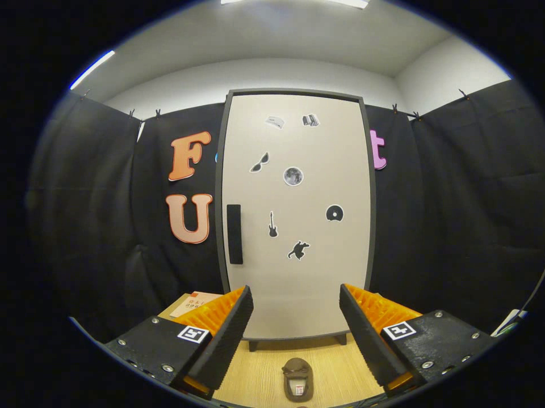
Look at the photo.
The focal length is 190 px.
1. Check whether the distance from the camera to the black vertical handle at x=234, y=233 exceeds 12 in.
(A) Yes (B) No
(A) Yes
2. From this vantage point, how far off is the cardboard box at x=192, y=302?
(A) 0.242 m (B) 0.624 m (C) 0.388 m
(B) 0.624 m
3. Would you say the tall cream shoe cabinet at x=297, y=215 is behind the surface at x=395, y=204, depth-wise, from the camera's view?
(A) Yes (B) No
(B) No
